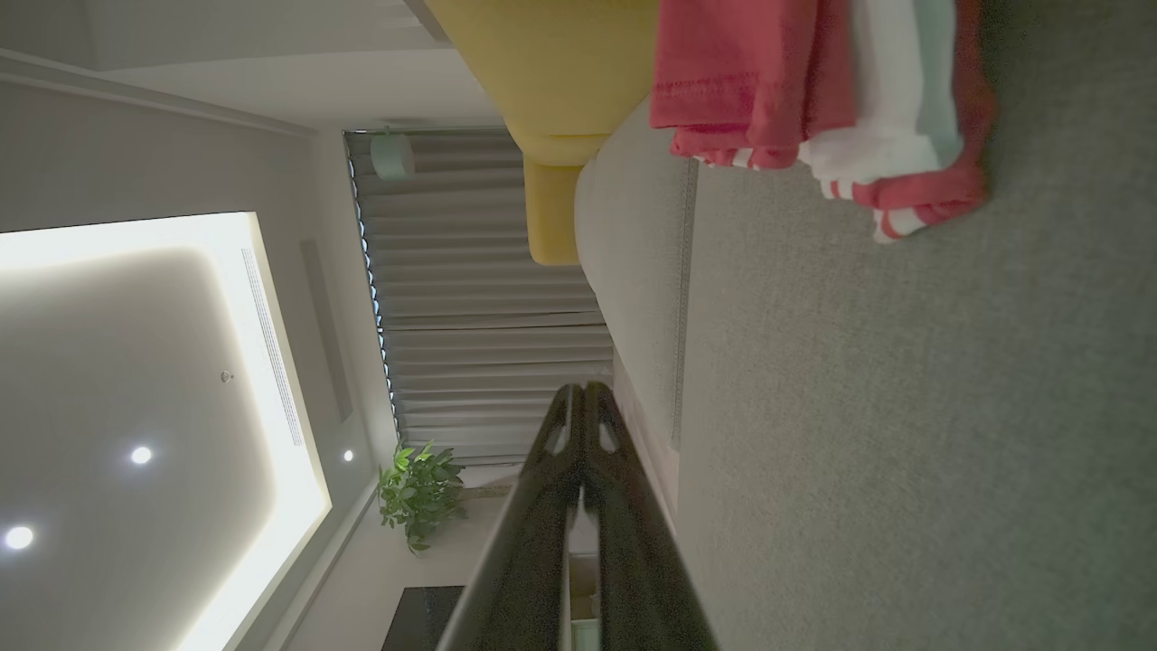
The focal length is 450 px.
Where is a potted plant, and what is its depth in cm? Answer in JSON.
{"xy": [419, 485], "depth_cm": 309.4}
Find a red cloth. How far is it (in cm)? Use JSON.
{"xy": [753, 89], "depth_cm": 22.6}
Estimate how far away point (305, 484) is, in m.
2.699
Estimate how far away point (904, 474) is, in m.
0.252
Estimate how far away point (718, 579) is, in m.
0.537
